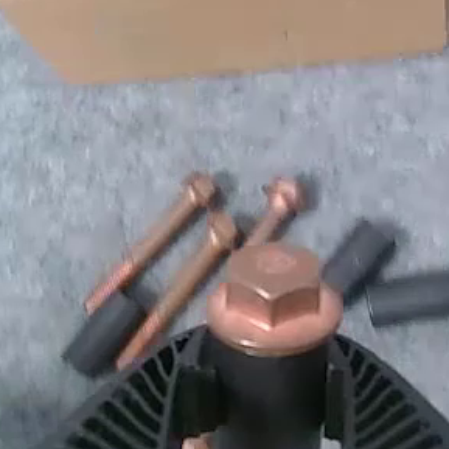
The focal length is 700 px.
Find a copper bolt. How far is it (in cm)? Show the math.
Position in the image: (198, 193)
Opposite edges: (86, 302), (210, 178)
Apparent size = √((210 - 86)² + (302 - 178)²) = 175 px
Physical size ≈ 7.3 cm
Distance = focal length · physical size / apparent size = 700 · 7.3 / 175 = 29.2 cm
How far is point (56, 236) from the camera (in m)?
0.314
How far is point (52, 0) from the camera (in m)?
0.282
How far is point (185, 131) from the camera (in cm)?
32.0
